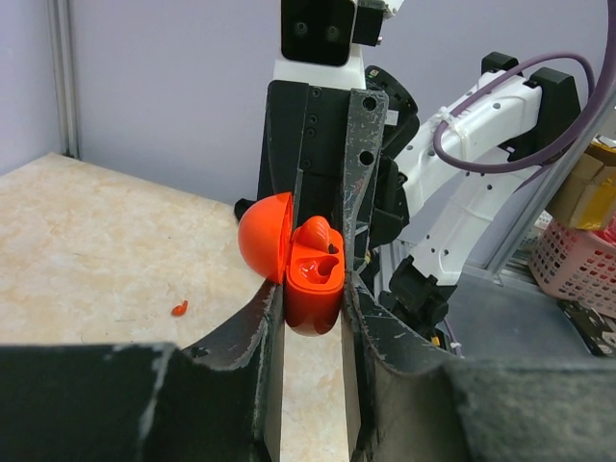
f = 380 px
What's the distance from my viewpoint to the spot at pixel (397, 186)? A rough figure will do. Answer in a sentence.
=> The range from the camera to the spot at pixel (397, 186) is 14 inches.
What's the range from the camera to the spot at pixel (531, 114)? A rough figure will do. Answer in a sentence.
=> The spot at pixel (531, 114) appears at a camera distance of 15 inches.
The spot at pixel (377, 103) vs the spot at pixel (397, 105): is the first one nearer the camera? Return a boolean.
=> True
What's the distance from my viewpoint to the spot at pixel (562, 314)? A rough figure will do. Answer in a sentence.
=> The distance from the camera to the spot at pixel (562, 314) comes out to 32 inches.
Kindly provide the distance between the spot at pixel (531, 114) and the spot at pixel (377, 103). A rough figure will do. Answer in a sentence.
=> The estimated distance from the spot at pixel (377, 103) to the spot at pixel (531, 114) is 10 inches.
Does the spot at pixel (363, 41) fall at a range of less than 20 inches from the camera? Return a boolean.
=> True
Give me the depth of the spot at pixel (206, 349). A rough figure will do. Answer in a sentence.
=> The spot at pixel (206, 349) lies at roughly 3 inches from the camera.
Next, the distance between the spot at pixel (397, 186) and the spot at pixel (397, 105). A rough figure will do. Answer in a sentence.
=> The distance of the spot at pixel (397, 186) from the spot at pixel (397, 105) is about 3 inches.
